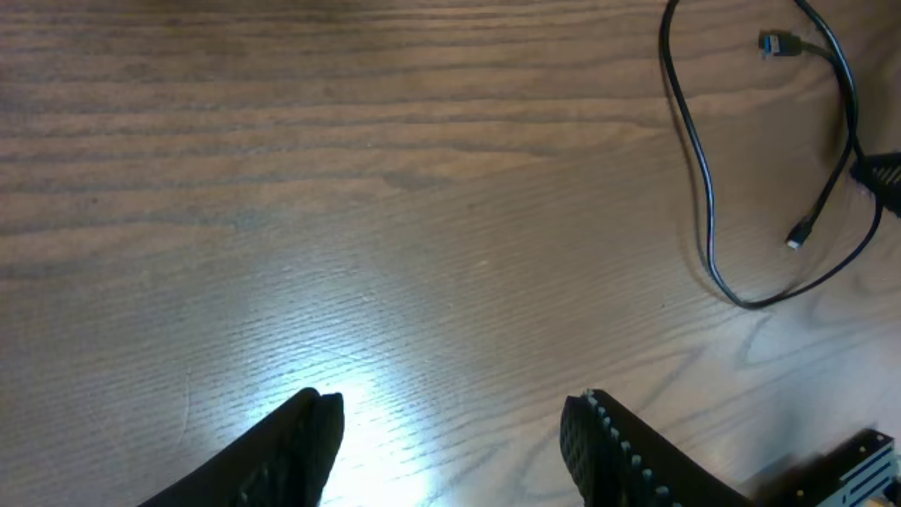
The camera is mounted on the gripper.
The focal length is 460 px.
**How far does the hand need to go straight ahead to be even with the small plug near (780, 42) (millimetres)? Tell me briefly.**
315 millimeters forward.

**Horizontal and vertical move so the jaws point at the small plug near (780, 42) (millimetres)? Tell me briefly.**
Approximately 252 millimeters to the right and 65 millimeters up.

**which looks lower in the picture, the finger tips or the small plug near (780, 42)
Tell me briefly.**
The finger tips are lower in the picture.

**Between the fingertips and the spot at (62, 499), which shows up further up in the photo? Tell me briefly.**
The fingertips are further up in the photo.

